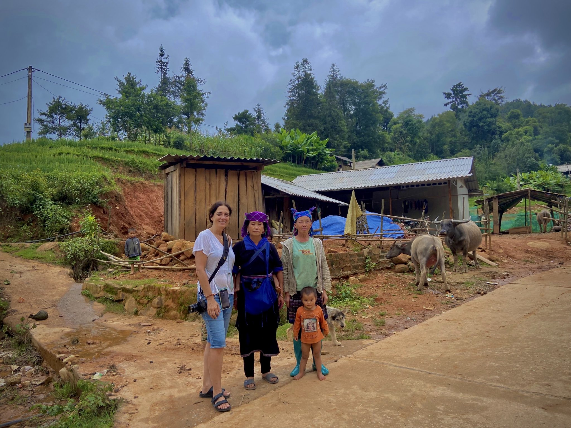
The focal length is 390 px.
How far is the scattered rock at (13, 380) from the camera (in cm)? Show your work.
Edge pixels: (4, 381), (21, 378)
True size ≈ 20.5 cm
Size in the image = √((21 - 4)² + (381 - 378)²) = 17 px
Depth = focal length · true size / size in the image = 390 · 20.5 / 17 = 470.3 cm
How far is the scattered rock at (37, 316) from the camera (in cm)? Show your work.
Edge pixels: (29, 317), (46, 311)
True size ≈ 31.5 cm
Size in the image = √((46 - 29)² + (317 - 311)²) = 18 px
Depth = focal length · true size / size in the image = 390 · 31.5 / 18 = 682.5 cm
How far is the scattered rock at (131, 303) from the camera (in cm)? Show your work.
Edge pixels: (130, 295), (130, 313)
True size ≈ 32.8 cm
Size in the image = 313 - 295 = 18 px
Depth = focal length · true size / size in the image = 390 · 32.8 / 18 = 710.7 cm
